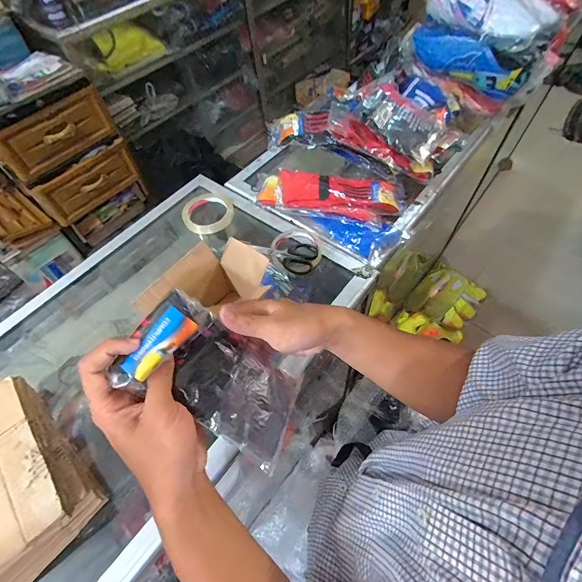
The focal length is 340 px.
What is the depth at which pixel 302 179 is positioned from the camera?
2.254ft

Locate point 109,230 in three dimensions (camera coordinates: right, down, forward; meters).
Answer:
(-0.928, -0.308, 1.760)

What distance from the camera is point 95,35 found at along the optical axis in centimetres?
150.2

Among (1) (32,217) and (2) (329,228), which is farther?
(1) (32,217)

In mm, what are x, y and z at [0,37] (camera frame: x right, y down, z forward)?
(-1090, -954, 1292)

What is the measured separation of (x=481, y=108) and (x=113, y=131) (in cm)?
137.6

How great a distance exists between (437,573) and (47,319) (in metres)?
2.06

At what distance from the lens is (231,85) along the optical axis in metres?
1.99

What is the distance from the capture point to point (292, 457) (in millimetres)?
1060

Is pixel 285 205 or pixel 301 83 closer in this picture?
pixel 285 205

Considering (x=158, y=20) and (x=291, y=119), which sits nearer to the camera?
(x=291, y=119)

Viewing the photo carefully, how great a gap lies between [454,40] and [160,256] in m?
1.66

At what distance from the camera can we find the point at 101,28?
150.3 cm

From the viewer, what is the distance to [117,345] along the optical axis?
279 mm

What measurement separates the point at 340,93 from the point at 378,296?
0.78m

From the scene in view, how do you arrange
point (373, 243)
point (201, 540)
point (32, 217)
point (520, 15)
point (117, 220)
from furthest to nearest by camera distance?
point (117, 220), point (32, 217), point (520, 15), point (373, 243), point (201, 540)

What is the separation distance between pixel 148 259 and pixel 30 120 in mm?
834

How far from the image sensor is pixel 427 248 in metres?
1.94

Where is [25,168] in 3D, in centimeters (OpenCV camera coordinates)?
(-98.1, -45.0, 127.0)

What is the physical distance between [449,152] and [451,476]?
0.64m

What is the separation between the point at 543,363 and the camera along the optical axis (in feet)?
0.98

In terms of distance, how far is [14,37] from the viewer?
1323 mm

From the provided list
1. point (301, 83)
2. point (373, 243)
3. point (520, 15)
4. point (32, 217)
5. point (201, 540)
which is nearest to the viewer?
point (201, 540)
